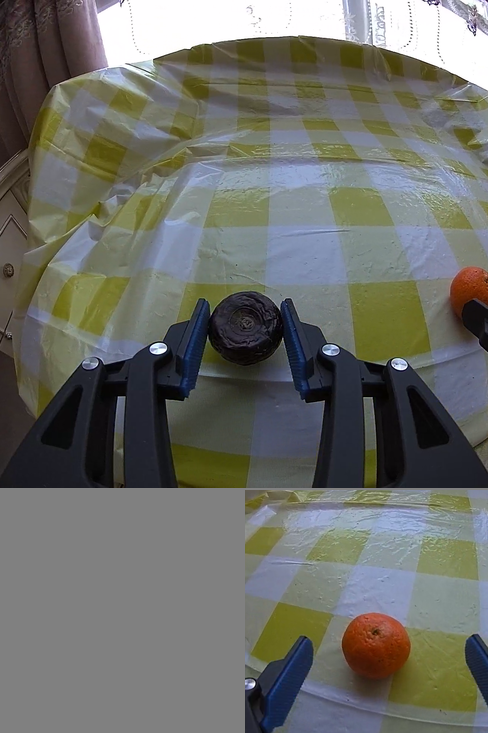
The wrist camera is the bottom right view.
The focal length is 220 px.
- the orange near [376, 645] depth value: 5 in
